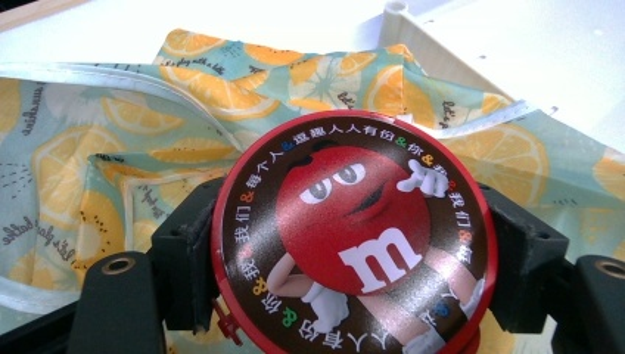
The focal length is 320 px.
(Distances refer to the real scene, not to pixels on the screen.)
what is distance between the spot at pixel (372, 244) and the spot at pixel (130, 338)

The estimated distance from the spot at pixel (130, 338) to the spot at pixel (372, 244) is 4.9 centimeters.

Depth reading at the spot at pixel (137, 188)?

The camera's distance to the spot at pixel (137, 188) comes out to 18.7 centimeters.

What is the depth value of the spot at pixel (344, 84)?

In this image, the depth of the spot at pixel (344, 84) is roughly 17.9 centimeters.

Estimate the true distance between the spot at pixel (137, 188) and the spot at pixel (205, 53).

The distance separating the spot at pixel (137, 188) and the spot at pixel (205, 53) is roughly 11.2 centimeters.

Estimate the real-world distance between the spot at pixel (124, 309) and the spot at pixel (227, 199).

The spot at pixel (124, 309) and the spot at pixel (227, 199) sit about 3.1 centimeters from each other.

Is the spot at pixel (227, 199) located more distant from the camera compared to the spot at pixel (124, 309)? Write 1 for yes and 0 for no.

1

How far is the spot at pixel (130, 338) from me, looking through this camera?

The depth of the spot at pixel (130, 338) is 4.8 centimeters.

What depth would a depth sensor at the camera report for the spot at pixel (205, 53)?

From where the picture was taken, the spot at pixel (205, 53) is about 23.6 centimeters away.

